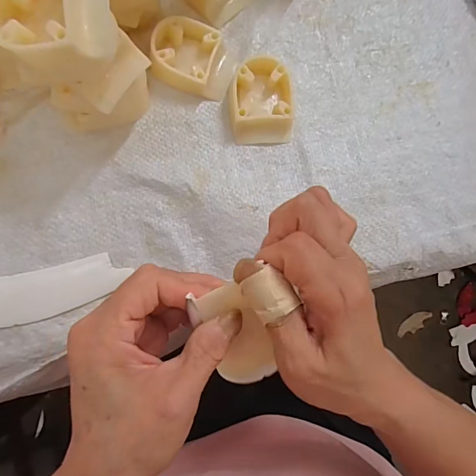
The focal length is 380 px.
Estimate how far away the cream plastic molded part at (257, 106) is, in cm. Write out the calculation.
Opposite edges: (261, 56), (261, 144)
Actual size: about 6.6 cm
Size in the image = 144 - 56 = 88 px
Distance from the camera = focal length * actual size / size in the image = 380 * 6.6 / 88 = 28.5 cm
